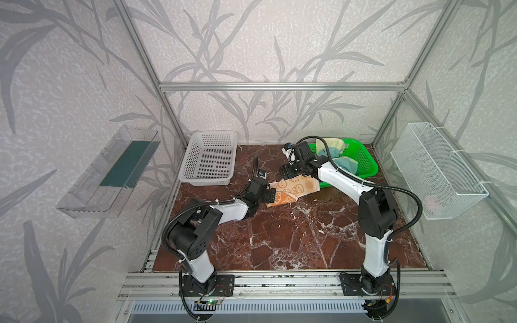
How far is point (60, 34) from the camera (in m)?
0.537
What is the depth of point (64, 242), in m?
0.549
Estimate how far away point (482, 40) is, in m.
0.645
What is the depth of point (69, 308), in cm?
56.5
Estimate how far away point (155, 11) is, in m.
0.747
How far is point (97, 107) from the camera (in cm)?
65.1
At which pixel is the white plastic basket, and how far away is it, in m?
(210, 160), 1.156 m
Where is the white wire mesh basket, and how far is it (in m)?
(449, 190), 0.618 m
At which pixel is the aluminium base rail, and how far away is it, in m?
(421, 293), 0.746 m
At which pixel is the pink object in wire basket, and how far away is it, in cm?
(431, 203), 76.9 cm
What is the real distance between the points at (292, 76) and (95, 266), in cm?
105.7
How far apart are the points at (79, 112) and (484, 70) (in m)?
1.266
